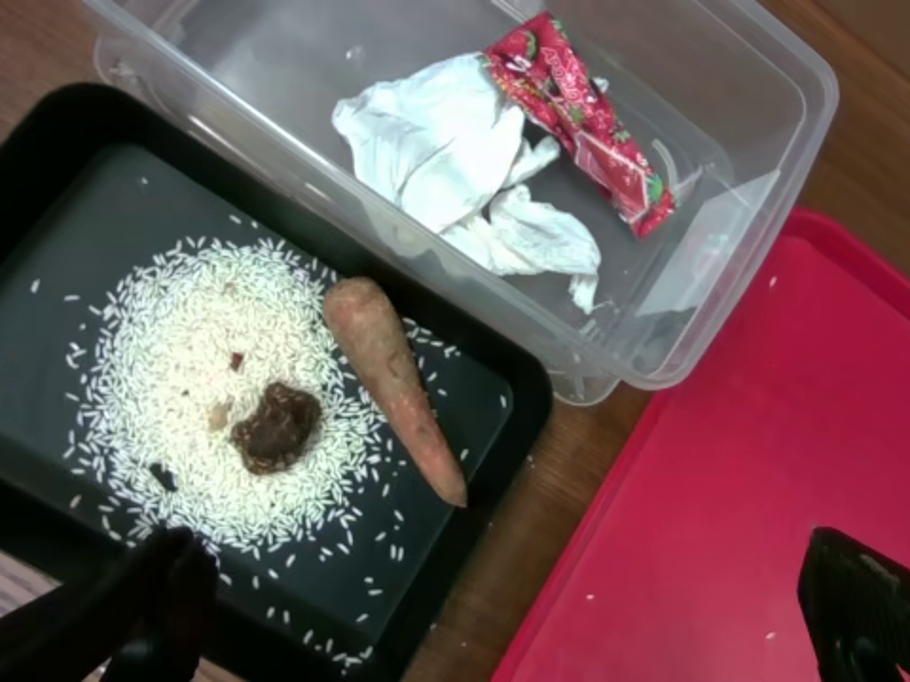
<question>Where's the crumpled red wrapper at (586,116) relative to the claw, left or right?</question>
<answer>right</answer>
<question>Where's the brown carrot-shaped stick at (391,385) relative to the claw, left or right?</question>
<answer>left</answer>
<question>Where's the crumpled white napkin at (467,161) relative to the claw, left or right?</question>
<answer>left</answer>
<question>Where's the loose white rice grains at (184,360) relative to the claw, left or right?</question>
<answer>left</answer>
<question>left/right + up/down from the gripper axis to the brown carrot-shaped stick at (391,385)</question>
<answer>0.056 m to the left; 0.077 m down</answer>
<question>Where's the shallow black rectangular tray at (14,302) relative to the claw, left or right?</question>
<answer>left</answer>
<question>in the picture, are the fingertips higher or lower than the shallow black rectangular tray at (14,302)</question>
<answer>lower</answer>
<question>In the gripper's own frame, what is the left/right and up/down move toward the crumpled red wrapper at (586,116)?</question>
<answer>0.044 m to the right; 0.035 m up</answer>
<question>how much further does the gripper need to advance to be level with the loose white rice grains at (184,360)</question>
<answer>about 0.194 m</answer>
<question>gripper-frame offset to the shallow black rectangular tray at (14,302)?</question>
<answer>0.232 m to the left; 0.036 m down; 0.194 m forward</answer>
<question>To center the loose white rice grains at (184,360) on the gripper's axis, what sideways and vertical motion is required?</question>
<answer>0.158 m to the left; 0.067 m down</answer>
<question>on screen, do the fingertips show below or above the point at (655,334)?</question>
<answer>below</answer>
